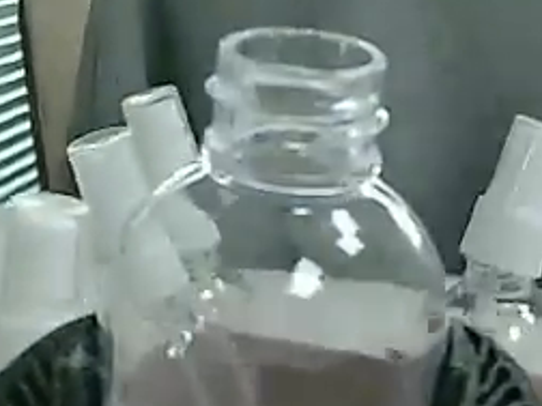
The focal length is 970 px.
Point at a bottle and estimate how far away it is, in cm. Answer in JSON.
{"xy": [272, 379], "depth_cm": 11.5}
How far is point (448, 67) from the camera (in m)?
0.485
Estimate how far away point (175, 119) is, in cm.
28.8
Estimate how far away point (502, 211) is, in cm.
26.0
